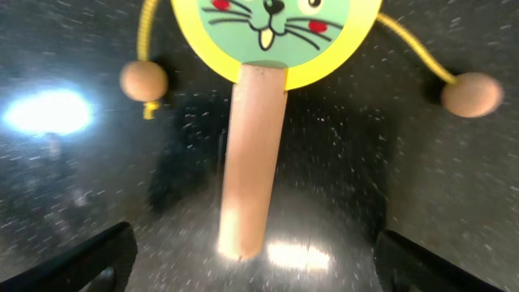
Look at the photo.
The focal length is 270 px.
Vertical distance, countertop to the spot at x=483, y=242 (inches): 0
